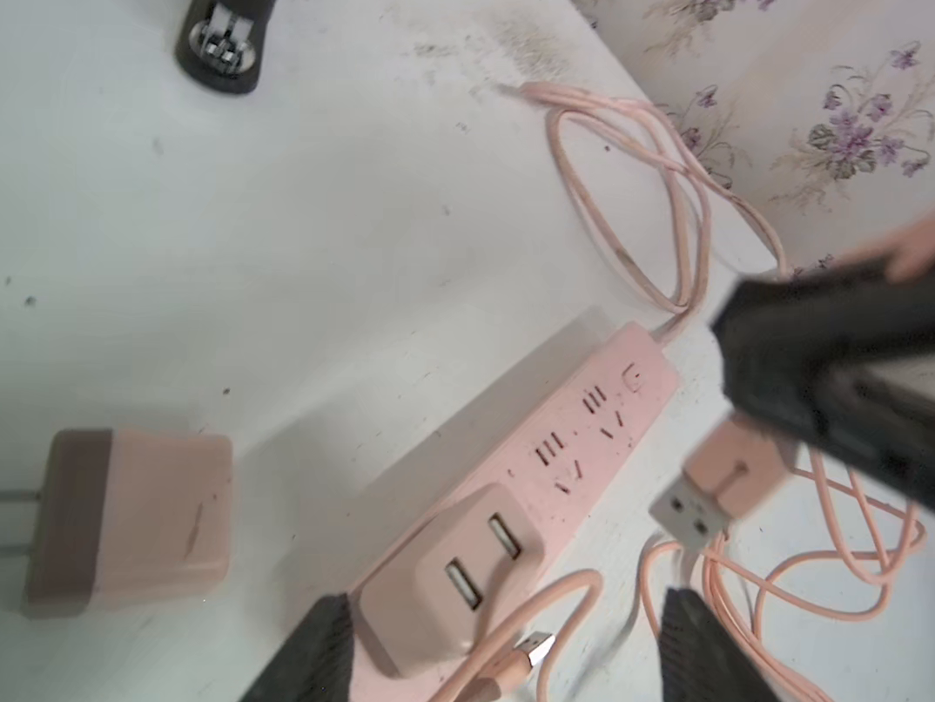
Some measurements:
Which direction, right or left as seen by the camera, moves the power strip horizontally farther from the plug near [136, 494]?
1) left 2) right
2)
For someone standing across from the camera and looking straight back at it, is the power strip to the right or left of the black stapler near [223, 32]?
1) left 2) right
1)
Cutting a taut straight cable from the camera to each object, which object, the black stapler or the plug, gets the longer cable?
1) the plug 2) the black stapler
2)
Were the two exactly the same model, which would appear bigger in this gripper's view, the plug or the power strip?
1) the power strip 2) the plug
2)
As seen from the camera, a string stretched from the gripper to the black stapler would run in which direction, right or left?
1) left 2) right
1)
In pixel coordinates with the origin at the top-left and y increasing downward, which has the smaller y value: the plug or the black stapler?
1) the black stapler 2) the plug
1)
